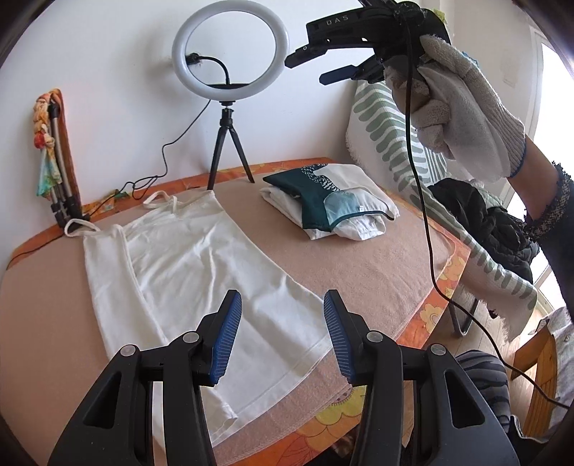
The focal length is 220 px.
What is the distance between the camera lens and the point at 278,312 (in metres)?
0.27

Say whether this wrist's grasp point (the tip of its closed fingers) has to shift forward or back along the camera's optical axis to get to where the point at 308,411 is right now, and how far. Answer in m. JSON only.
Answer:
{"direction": "forward", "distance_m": 0.049}

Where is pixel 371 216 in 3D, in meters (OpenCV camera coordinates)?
(0.197, -0.048, 0.462)

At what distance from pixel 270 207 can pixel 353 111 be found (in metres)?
0.56

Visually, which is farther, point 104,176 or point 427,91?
point 104,176

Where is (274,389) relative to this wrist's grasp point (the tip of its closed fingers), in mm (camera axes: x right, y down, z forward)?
(-8, 127, 63)

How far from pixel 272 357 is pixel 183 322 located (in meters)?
0.12

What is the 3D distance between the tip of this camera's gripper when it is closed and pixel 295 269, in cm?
21.5

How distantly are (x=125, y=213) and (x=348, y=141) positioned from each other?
0.79 meters

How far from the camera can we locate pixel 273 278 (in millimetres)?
311

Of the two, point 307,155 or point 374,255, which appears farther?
point 307,155

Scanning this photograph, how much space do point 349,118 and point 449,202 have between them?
1.697ft

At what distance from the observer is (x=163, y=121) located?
0.43 m

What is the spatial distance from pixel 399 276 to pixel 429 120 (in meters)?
0.29

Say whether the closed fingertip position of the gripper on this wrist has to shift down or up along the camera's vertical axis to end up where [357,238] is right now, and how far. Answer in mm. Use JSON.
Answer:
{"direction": "up", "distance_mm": 34}

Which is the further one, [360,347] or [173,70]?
[173,70]

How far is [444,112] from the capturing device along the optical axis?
119 millimetres

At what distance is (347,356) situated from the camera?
0.227 ft

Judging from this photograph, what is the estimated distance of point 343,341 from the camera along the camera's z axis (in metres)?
0.08

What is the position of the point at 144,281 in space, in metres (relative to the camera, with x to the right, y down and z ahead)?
(-0.203, 0.064, 0.273)

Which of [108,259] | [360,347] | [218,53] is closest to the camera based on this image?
[360,347]

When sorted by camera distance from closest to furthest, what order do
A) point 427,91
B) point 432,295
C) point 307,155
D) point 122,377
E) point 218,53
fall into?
1. point 122,377
2. point 427,91
3. point 432,295
4. point 218,53
5. point 307,155

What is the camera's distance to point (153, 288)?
10.60 inches

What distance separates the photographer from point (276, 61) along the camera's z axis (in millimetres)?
363

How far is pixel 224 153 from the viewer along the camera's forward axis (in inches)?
23.35

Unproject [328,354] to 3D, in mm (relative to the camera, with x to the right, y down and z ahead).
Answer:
(55, 142, 238)

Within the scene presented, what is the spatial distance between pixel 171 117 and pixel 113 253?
13.95 inches
